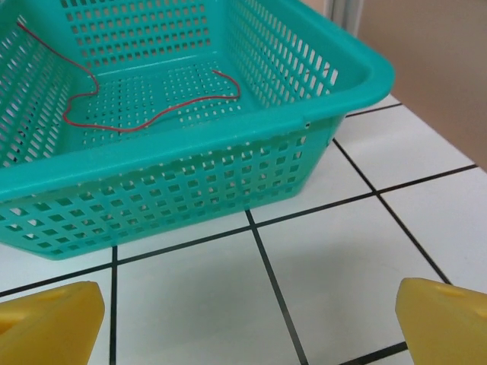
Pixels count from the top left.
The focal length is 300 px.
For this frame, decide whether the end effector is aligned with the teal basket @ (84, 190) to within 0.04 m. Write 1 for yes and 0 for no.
0

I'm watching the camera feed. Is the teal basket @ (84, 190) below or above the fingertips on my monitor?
above

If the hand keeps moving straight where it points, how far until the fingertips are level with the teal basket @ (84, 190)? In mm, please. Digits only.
60

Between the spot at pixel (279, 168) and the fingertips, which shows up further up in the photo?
the spot at pixel (279, 168)

